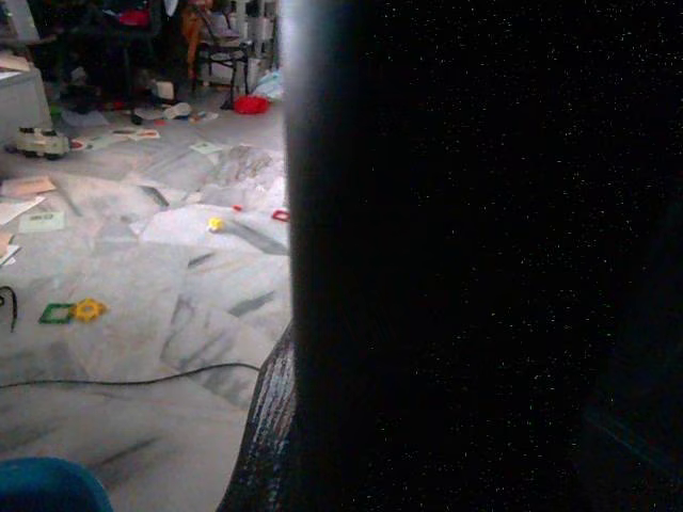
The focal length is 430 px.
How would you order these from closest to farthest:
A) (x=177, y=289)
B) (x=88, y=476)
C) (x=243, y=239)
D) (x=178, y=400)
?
(x=88, y=476) → (x=178, y=400) → (x=177, y=289) → (x=243, y=239)

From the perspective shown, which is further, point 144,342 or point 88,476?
point 144,342

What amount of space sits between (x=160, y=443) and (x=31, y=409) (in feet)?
0.870

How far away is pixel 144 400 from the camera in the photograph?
2.908ft

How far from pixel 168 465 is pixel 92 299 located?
1.697 ft

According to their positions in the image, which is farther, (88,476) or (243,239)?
(243,239)

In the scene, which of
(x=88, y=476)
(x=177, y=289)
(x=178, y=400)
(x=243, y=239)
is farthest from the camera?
(x=243, y=239)

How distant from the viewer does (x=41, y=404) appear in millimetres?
851

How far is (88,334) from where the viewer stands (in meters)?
1.003

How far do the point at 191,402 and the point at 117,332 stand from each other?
27.9 cm

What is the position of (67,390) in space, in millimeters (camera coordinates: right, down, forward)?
(-557, 281, 880)

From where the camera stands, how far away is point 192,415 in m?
0.872

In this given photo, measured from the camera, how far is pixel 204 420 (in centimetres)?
86.5

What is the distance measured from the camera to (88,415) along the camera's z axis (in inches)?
33.30

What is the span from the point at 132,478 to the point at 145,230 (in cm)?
81.4

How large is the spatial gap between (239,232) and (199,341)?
50.6cm

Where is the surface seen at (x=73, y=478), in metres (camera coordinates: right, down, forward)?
(-0.321, 0.269, 0.519)

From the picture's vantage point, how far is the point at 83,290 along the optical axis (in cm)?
112.3

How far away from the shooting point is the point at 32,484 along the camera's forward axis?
20.45 inches

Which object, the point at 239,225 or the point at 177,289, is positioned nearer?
the point at 177,289

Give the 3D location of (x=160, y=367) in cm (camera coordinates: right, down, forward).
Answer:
(-40.0, 25.4, 95.5)

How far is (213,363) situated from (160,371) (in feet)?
0.368

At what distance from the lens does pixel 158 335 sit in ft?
3.379
